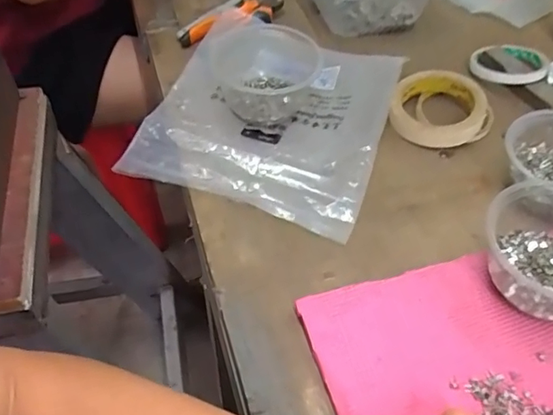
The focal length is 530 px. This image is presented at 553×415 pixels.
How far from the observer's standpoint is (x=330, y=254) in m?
0.467

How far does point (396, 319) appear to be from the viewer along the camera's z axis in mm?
421

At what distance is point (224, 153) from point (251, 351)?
0.205 meters

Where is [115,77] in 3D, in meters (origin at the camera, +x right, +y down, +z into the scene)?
(-0.247, -0.199, 0.818)

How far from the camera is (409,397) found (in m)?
0.385

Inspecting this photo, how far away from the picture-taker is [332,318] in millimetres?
417

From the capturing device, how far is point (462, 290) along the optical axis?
438mm

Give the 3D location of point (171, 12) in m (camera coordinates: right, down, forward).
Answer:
(-0.128, -0.236, 0.646)

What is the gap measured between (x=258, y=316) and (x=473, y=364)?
0.168m

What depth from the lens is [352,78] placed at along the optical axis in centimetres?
60.5

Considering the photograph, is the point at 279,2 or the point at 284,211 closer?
the point at 284,211

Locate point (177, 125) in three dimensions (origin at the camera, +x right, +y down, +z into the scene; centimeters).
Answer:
(-10.5, -8.7, 56.8)

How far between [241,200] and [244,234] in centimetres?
3.7

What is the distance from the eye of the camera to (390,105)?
55.8 cm

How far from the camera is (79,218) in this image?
812 mm

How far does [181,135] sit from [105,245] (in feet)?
1.312

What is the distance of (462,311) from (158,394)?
0.798ft

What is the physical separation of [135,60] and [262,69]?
0.282 meters

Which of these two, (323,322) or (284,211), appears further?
(284,211)

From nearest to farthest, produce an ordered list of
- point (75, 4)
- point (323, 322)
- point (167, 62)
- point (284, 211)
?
1. point (323, 322)
2. point (284, 211)
3. point (167, 62)
4. point (75, 4)

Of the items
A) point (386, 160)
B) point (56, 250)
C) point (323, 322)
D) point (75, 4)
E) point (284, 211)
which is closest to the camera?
point (323, 322)

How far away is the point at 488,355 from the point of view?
0.405 metres
